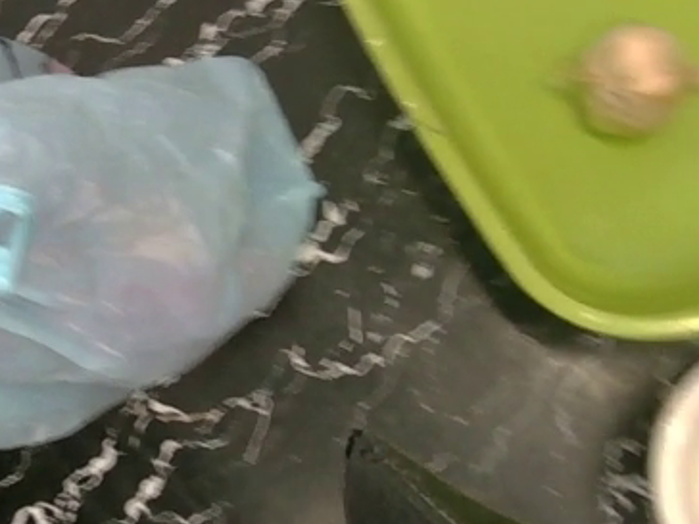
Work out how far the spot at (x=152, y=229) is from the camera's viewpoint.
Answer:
about 33.6 cm
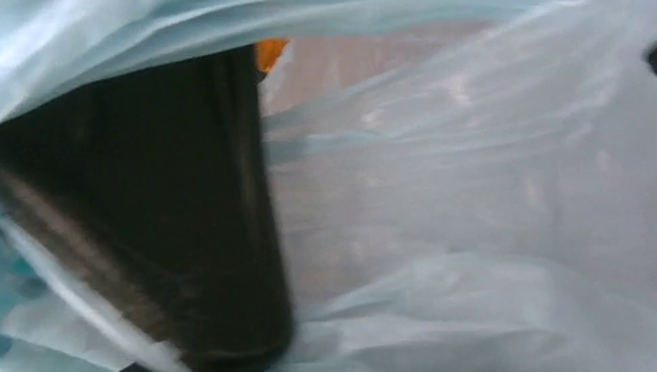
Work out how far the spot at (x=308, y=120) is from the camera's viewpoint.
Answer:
about 9.5 cm
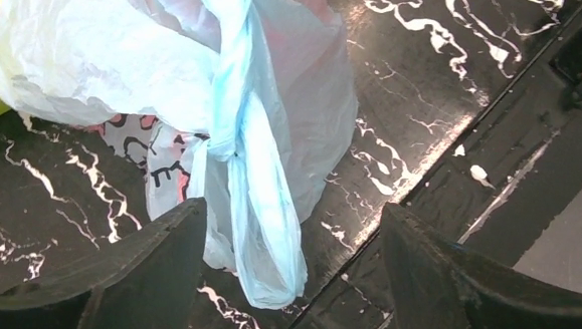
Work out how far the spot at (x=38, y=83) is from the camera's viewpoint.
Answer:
about 25.8 cm
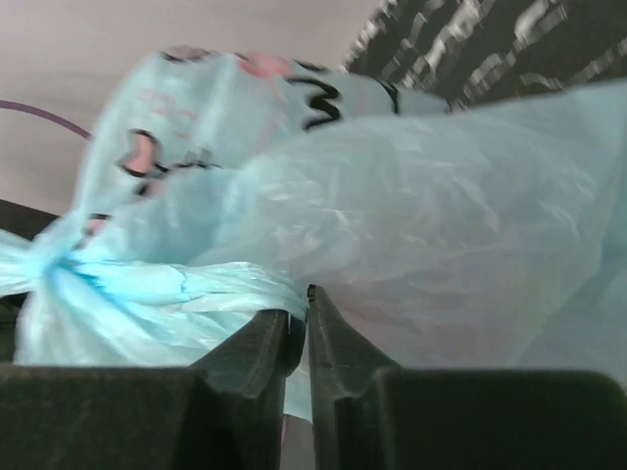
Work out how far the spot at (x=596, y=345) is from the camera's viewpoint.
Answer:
about 23.9 cm
